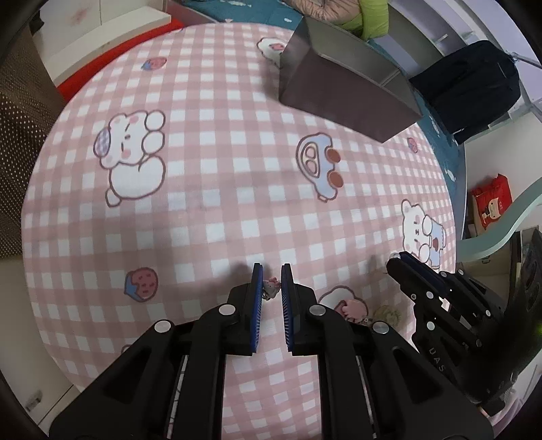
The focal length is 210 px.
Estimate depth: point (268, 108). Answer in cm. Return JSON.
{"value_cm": 16.9}
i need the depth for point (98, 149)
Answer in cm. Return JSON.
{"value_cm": 11.2}
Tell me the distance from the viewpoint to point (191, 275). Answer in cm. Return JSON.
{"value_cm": 12.3}
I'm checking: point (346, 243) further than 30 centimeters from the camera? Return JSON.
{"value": false}
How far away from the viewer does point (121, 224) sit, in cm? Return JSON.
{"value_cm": 11.2}
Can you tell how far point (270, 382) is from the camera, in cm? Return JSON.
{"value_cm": 12.3}
